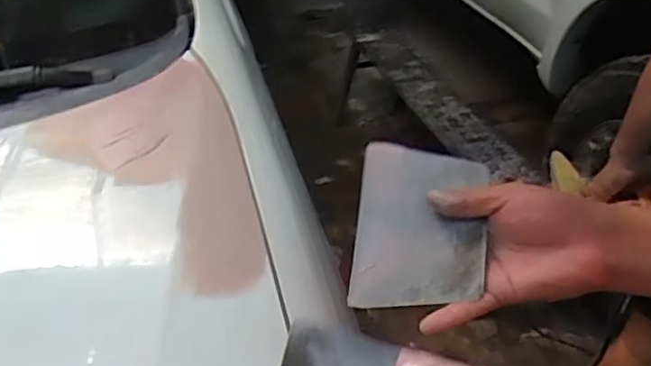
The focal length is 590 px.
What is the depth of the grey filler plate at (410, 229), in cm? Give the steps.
Opposite edges: (392, 143), (392, 308)
True size ~ 13.3 cm
Apparent size = 308 - 143 = 165 px
Depth = focal length * true size / apparent size = 590 * 13.3 / 165 = 47.6 cm
